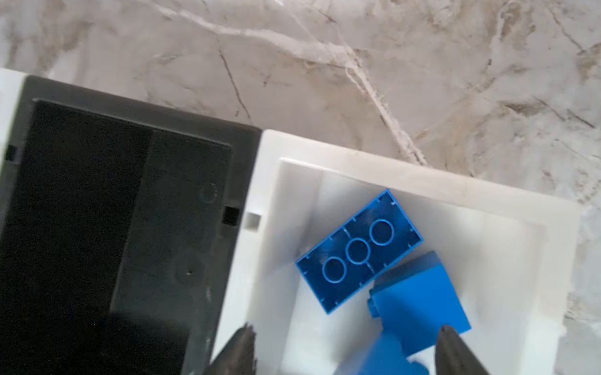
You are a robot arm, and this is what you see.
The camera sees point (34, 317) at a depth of 19.9 cm.
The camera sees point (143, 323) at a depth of 23.9 cm.
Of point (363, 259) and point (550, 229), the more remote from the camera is point (363, 259).
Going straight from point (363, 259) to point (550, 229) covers 9.0 cm.
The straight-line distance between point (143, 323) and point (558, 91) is 28.8 cm.
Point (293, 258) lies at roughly 18.3 cm from the camera.
